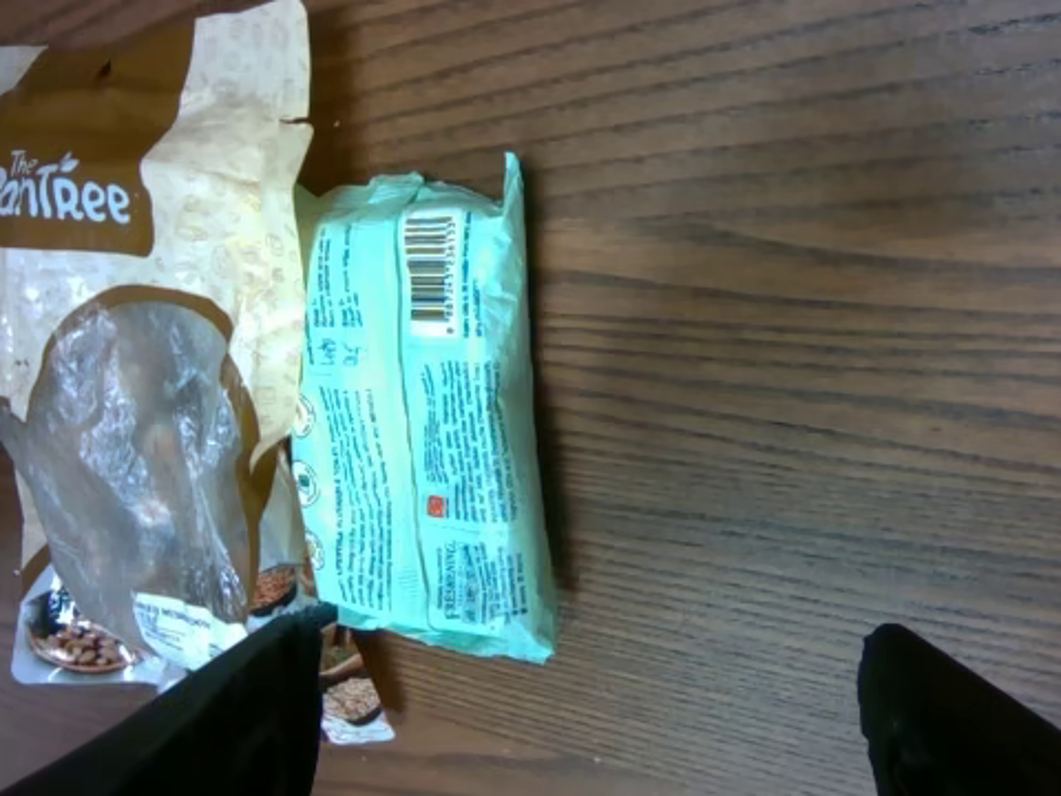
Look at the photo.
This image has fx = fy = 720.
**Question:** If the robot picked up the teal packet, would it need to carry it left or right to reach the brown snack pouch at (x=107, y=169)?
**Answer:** left

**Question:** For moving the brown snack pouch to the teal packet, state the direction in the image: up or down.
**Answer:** down

